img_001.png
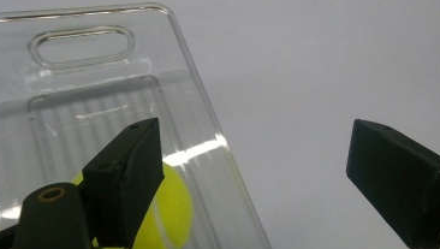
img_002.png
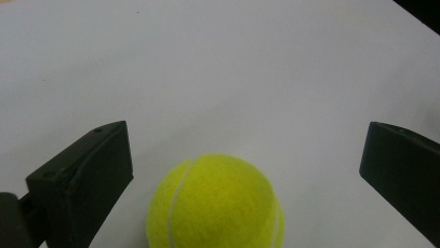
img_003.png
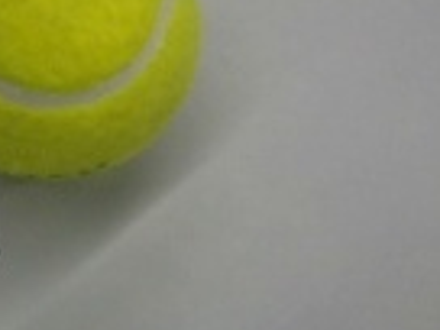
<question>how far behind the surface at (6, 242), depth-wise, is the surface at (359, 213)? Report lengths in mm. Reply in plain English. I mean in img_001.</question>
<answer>Roughly 164 mm farther from the camera.</answer>
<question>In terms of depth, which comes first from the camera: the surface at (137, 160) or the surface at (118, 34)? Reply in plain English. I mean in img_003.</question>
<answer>The surface at (118, 34), by the look of it.</answer>
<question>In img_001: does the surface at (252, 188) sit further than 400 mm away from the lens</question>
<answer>no</answer>
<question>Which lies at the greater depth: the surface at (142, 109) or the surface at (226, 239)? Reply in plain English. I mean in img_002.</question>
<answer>Looks like the surface at (142, 109).</answer>
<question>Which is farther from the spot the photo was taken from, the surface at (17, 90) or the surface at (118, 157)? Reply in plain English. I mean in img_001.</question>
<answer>My answer is the surface at (17, 90).</answer>
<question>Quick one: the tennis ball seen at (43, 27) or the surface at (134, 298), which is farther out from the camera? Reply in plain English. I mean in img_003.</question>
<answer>The surface at (134, 298), I'd say.</answer>
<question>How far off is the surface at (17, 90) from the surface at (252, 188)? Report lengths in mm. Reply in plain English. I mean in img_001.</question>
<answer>About 186 mm.</answer>
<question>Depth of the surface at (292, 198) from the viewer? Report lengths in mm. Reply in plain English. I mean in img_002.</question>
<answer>171 mm.</answer>
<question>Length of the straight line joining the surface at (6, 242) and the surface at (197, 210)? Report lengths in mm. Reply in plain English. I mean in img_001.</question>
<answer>My estimate is 138 mm.</answer>
